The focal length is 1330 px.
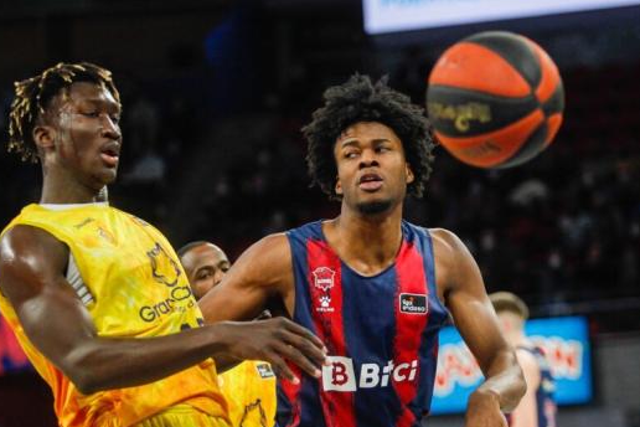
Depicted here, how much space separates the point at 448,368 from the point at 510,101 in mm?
6267

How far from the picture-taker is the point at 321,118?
4.63 m

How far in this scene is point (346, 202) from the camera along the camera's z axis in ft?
14.7

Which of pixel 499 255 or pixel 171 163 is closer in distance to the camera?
pixel 499 255

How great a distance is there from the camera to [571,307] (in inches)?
505

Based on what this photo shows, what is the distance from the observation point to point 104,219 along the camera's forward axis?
371cm

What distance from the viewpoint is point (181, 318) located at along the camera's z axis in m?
3.71

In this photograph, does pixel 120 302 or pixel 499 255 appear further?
pixel 499 255

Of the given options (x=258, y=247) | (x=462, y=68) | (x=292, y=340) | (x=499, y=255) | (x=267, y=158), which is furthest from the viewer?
(x=267, y=158)

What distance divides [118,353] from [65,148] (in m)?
0.75

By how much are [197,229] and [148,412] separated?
13564 millimetres

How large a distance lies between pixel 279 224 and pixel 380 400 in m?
11.7

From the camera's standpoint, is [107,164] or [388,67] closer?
[107,164]

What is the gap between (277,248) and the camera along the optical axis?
4.45 meters

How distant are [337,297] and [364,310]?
0.33 feet

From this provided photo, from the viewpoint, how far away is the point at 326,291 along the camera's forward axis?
4.36 m

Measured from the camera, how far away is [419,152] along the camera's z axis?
182 inches

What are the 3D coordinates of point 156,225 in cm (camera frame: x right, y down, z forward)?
(-209, 15, 1694)

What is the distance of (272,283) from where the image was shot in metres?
4.42

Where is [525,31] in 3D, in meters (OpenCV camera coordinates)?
(2.97, -2.63, 19.28)

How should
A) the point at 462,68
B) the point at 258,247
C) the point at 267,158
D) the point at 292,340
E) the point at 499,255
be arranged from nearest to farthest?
the point at 292,340 < the point at 258,247 < the point at 462,68 < the point at 499,255 < the point at 267,158

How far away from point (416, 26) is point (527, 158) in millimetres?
10516

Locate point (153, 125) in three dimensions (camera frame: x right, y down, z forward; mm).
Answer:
(-2512, -1317, 19933)
